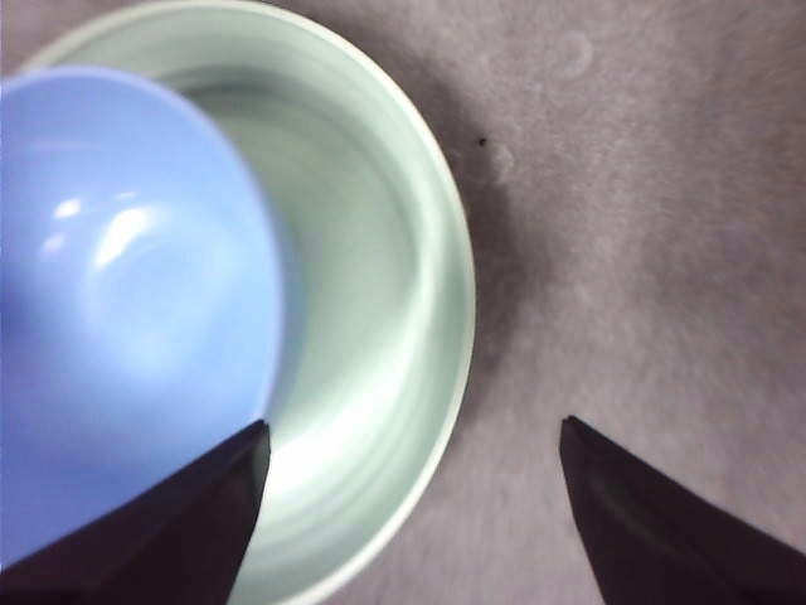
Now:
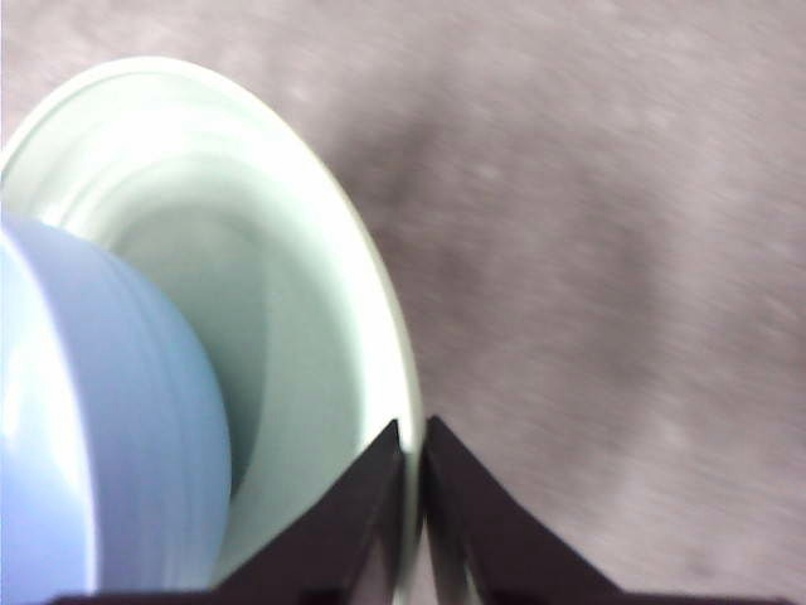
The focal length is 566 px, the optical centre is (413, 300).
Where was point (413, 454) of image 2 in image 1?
moved
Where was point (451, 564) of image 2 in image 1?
on the gripper
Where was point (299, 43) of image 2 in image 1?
out of view
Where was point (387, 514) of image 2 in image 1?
on the gripper
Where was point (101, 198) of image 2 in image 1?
out of view
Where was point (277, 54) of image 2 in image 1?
out of view
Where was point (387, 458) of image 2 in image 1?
on the gripper
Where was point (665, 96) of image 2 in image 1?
out of view
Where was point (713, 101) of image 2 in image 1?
out of view
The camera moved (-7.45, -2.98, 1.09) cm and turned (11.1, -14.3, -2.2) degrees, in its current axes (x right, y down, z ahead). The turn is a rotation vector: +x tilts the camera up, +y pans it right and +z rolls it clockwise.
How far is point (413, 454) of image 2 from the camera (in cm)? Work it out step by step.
In image 1: it moved, so can't triangulate
Depth ≈ 11.0 cm
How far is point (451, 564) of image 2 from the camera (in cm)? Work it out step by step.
In image 1: it moves with the camera, so can't triangulate
Depth ≈ 9.1 cm
